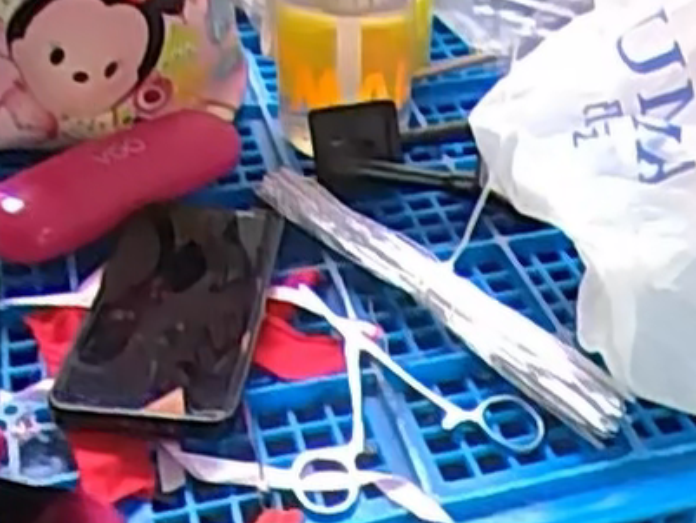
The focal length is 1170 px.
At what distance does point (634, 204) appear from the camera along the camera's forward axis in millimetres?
510

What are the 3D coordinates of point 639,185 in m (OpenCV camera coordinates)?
(0.132, -0.035, 0.522)

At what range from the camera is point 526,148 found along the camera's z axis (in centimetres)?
53.1

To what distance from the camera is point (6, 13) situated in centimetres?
59.9

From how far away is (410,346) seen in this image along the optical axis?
21.96 inches

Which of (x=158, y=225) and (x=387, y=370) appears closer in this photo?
(x=387, y=370)

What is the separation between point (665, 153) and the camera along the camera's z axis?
1.680 feet

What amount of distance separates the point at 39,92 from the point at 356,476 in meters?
0.28

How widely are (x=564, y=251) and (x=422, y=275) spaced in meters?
0.09

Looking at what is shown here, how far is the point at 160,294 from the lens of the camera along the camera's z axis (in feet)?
2.35

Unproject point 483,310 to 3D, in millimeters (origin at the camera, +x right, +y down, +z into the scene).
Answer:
(63, 23, 545)

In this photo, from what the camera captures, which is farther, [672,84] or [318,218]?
[318,218]

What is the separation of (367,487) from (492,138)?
17.6 centimetres

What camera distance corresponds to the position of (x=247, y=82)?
0.74 metres

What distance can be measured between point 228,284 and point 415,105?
0.559 feet

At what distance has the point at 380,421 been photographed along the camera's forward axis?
0.52 metres

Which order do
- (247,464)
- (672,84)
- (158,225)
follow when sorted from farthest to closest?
(158,225), (672,84), (247,464)

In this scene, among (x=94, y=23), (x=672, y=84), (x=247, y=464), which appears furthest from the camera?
(x=94, y=23)

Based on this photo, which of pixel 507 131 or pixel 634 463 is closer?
pixel 634 463

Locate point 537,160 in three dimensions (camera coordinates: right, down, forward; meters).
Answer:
(0.085, -0.045, 0.523)

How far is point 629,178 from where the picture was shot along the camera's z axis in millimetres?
521

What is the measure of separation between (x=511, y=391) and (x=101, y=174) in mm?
234

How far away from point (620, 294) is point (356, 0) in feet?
0.86
